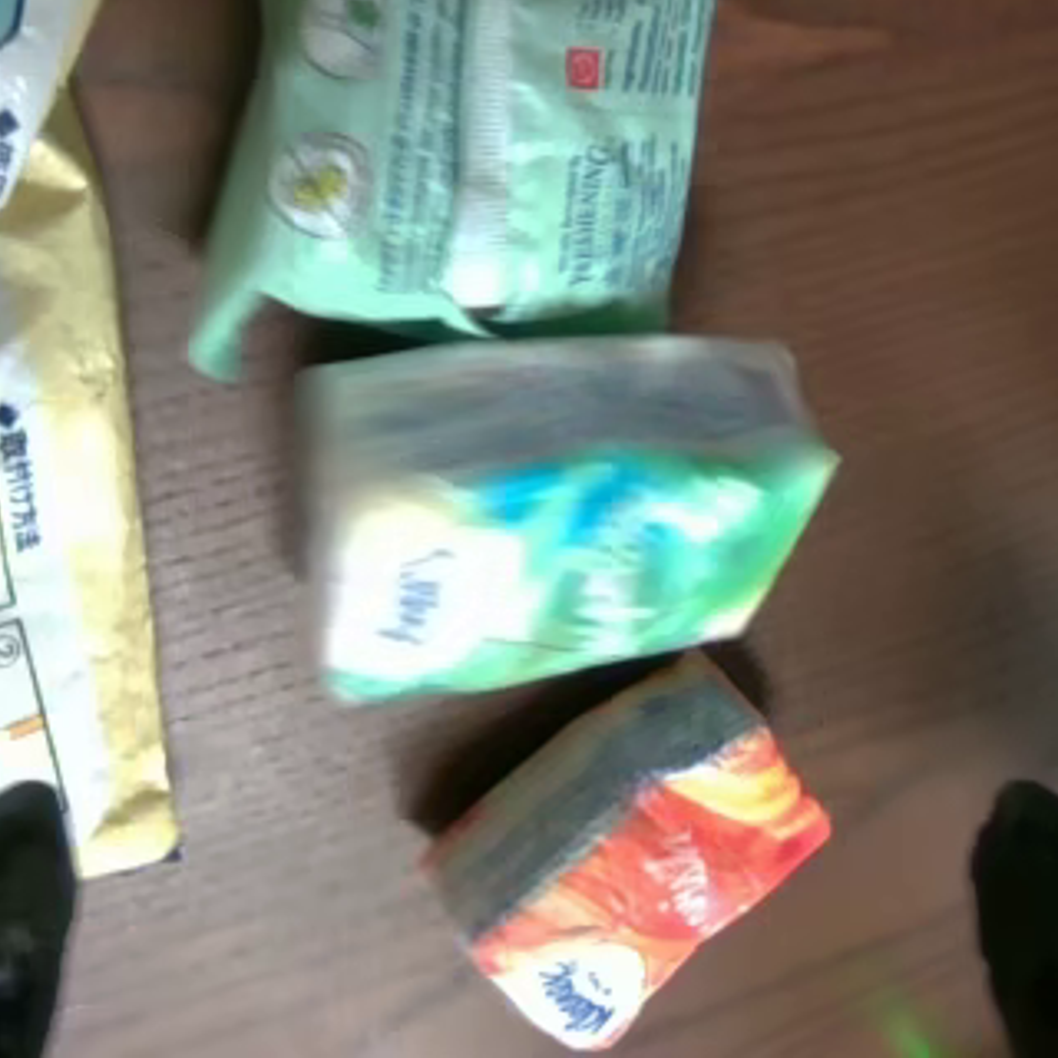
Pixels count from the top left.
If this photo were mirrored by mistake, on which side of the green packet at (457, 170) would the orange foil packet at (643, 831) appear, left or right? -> left
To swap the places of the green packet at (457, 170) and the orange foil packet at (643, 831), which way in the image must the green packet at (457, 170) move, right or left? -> right
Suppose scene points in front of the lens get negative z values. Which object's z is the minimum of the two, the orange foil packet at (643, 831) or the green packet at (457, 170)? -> the orange foil packet
